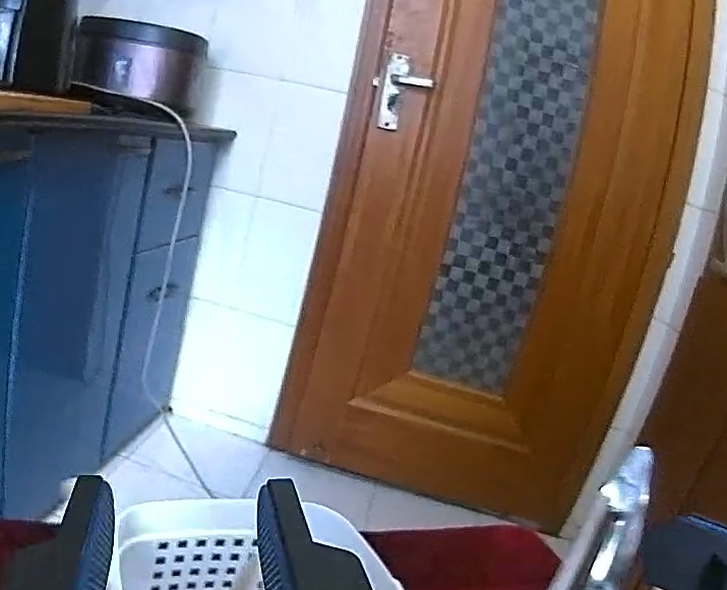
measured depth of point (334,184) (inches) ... 58
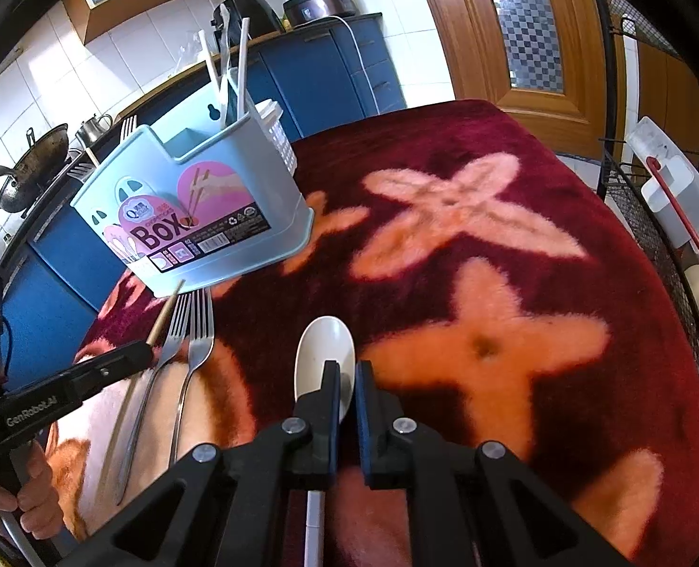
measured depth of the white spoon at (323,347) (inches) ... 5
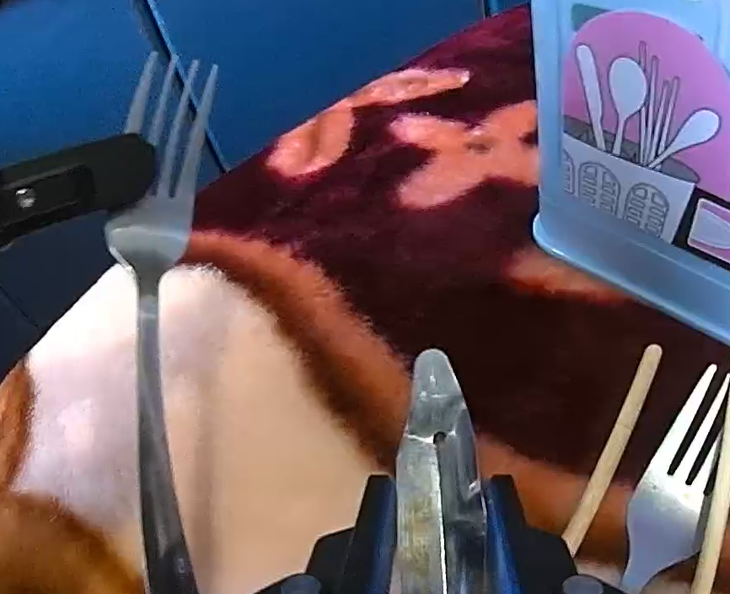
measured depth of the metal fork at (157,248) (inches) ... 5
